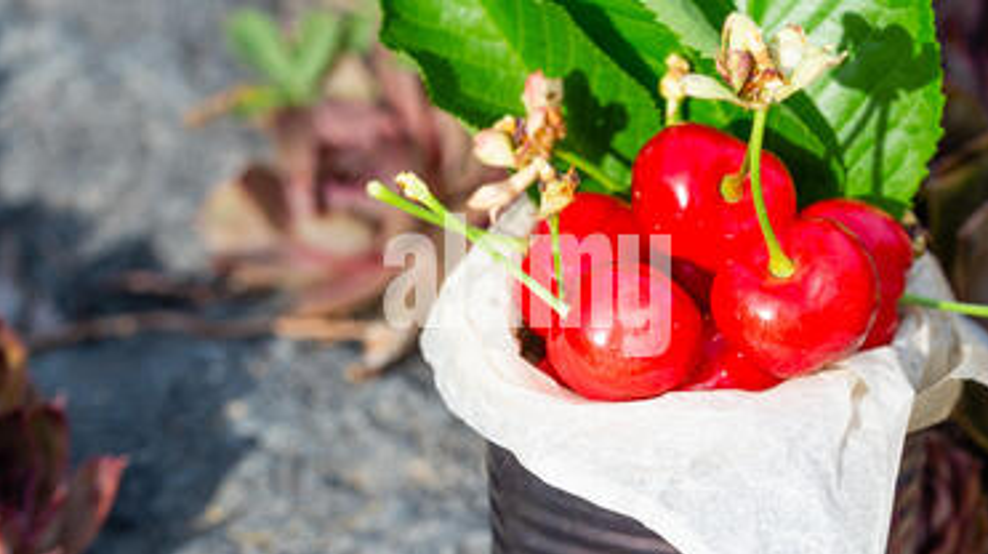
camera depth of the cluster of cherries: 32 cm
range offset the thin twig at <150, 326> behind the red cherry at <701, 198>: 19 cm
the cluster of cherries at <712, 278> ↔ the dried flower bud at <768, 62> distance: 4 cm
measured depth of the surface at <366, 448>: 46 cm
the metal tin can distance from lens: 32 cm
